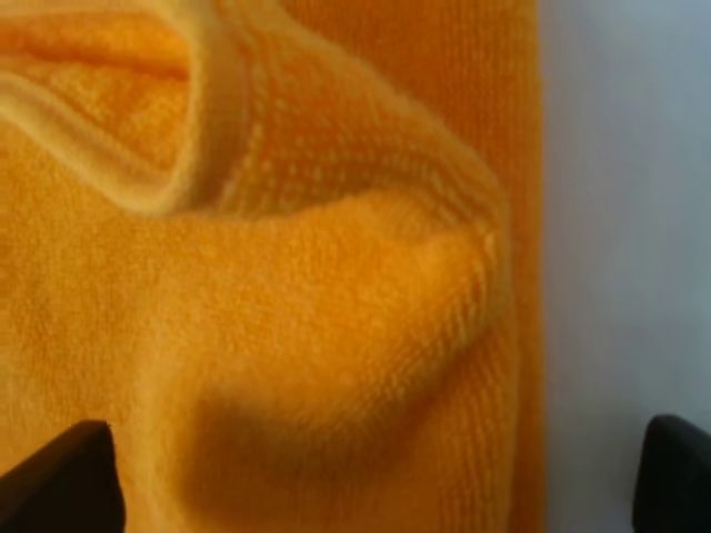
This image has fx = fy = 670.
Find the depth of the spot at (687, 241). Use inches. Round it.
5 inches
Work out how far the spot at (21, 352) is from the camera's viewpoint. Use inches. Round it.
6 inches
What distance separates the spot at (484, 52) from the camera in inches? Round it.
5 inches
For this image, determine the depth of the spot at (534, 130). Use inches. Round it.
5 inches
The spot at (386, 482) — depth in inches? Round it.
5 inches
